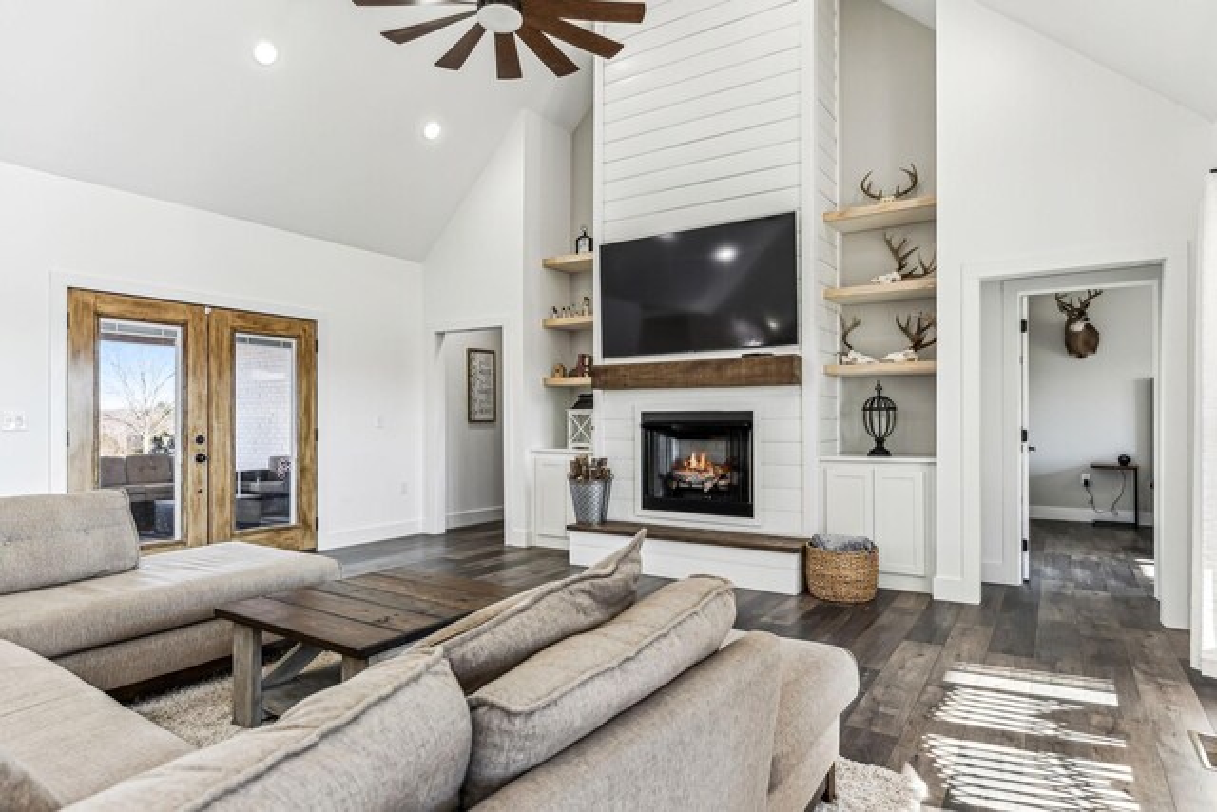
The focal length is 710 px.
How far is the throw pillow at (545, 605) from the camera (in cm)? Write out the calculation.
Endpoints: (424, 647), (644, 531)
Real size ~ 43.9 cm
Apparent size = sqrt((644 - 424)**2 + (647 - 531)**2) = 249 px
Distance = focal length * real size / apparent size = 710 * 43.9 / 249 = 125.2 cm
